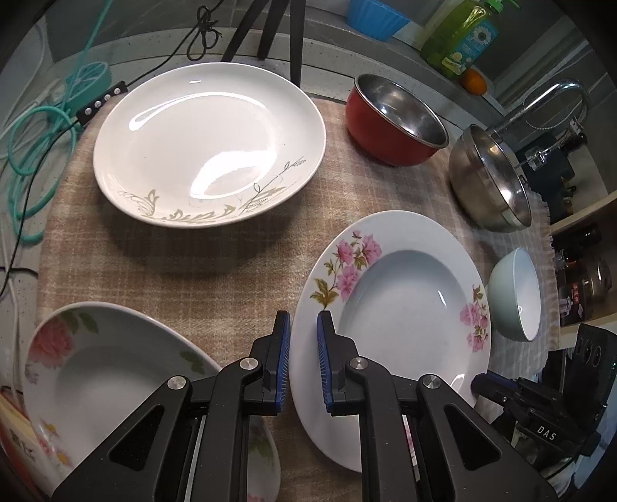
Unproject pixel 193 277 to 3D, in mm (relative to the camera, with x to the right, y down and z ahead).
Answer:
(-67, 13, 131)

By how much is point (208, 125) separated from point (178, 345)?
0.536ft

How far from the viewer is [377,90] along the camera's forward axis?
19.2cm

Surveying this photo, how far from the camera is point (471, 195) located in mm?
199

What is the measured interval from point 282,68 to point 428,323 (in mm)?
362

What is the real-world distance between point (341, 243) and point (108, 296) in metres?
0.149

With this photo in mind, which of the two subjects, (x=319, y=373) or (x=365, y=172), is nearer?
(x=319, y=373)

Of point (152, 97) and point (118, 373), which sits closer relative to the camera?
point (118, 373)

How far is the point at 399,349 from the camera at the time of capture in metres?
0.148

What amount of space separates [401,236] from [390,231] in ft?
0.033

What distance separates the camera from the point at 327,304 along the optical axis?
12.4cm

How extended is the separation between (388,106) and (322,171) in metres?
0.119

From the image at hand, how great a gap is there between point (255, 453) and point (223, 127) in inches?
8.84

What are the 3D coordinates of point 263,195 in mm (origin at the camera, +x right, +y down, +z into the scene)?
(-26, -39, 146)

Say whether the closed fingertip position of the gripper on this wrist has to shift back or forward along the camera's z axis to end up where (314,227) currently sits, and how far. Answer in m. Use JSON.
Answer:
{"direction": "forward", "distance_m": 0.034}

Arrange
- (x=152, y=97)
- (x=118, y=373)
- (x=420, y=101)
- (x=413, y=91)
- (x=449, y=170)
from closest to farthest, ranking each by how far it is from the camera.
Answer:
(x=118, y=373), (x=152, y=97), (x=420, y=101), (x=449, y=170), (x=413, y=91)

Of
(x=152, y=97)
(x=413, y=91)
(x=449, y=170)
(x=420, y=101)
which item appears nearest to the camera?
(x=152, y=97)

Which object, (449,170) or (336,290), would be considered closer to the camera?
(336,290)

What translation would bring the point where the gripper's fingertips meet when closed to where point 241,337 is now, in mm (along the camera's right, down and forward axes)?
(-37, 13, 1)

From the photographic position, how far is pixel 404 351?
14.8 cm

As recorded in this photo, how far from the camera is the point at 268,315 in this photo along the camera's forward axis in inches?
5.50

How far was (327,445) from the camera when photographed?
0.099 m

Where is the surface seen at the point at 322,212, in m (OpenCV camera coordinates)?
(0.013, -0.031, 0.169)

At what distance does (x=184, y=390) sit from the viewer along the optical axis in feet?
0.198

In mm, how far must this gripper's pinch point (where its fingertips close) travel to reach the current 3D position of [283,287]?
26

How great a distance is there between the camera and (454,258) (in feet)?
0.542

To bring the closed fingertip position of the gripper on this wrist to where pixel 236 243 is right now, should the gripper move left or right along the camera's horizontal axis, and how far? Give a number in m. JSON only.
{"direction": "left", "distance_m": 0.042}
